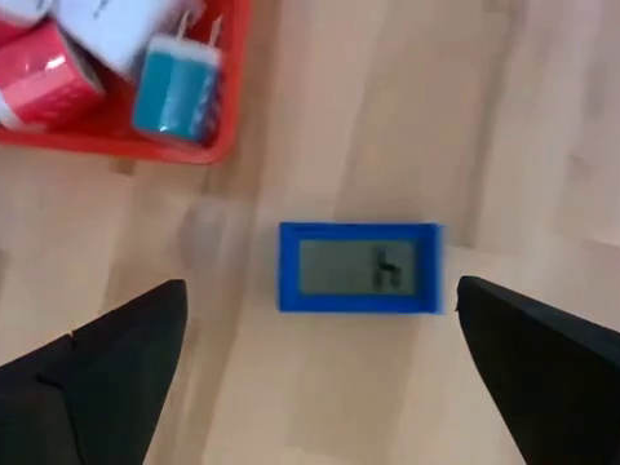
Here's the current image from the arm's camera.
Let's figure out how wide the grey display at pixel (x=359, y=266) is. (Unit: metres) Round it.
Approximately 0.02 metres
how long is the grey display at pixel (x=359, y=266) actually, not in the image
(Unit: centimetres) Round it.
Approximately 5 centimetres
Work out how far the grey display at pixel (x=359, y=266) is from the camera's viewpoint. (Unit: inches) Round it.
Approximately 7 inches
